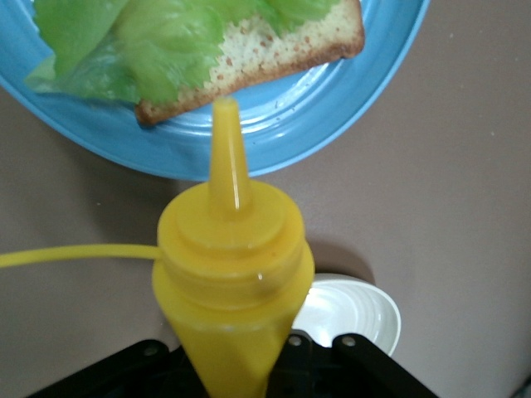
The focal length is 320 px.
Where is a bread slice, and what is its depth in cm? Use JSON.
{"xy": [257, 57], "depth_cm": 14.8}
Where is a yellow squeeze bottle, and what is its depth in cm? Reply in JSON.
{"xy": [233, 274], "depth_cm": 10.0}
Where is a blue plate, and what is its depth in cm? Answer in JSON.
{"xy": [292, 115], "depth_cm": 17.6}
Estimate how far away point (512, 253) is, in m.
0.334
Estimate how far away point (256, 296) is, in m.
0.109
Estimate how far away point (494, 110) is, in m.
0.233
